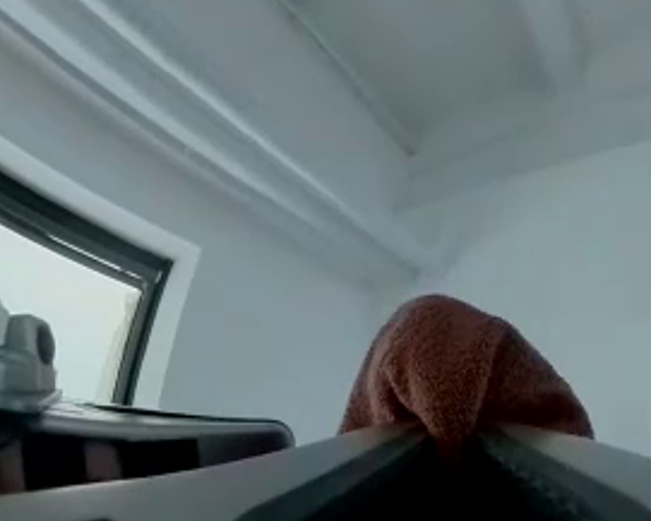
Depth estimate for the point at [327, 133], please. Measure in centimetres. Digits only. 204.4
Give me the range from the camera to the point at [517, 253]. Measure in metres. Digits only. 1.495
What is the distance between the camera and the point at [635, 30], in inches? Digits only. 53.7
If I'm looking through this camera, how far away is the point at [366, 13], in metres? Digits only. 1.901
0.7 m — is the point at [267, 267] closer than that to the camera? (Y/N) N.
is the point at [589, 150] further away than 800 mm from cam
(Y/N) Y.
